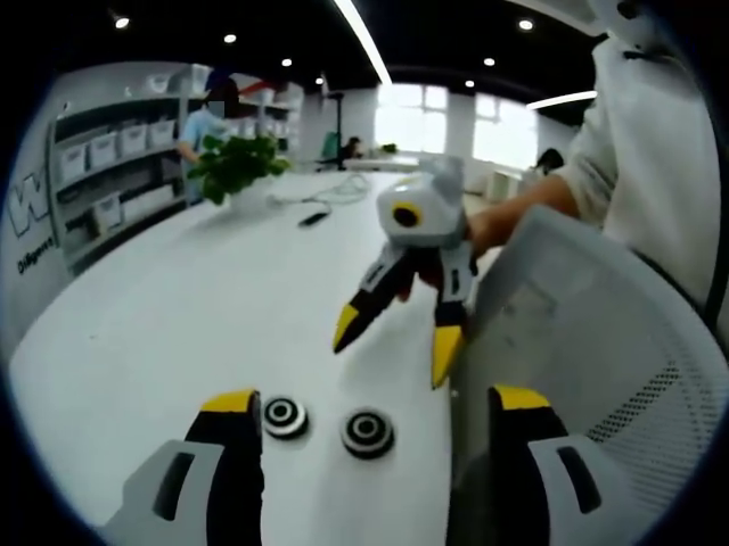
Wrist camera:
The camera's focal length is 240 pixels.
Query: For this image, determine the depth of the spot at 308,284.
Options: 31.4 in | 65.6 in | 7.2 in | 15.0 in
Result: 15.0 in
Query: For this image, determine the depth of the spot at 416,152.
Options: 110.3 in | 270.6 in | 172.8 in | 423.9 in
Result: 172.8 in
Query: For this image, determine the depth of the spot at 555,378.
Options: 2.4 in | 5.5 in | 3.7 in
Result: 5.5 in
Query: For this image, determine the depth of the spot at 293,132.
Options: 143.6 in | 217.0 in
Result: 143.6 in
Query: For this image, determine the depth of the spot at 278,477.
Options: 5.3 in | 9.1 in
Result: 5.3 in
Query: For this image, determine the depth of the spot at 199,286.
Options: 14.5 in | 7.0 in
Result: 14.5 in
